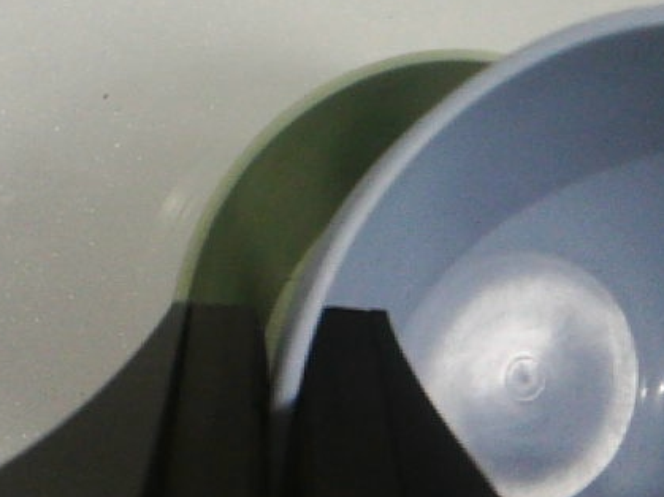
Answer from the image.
A string stretched from the spot at pixel x=371, y=470 to the spot at pixel x=278, y=222 would measure 13.5 cm.
A string stretched from the spot at pixel x=91, y=236 to the spot at pixel x=564, y=125 would measure 12.6 cm.
A string stretched from the spot at pixel x=46, y=239 to the spot at pixel x=474, y=238 would measure 11.4 cm.
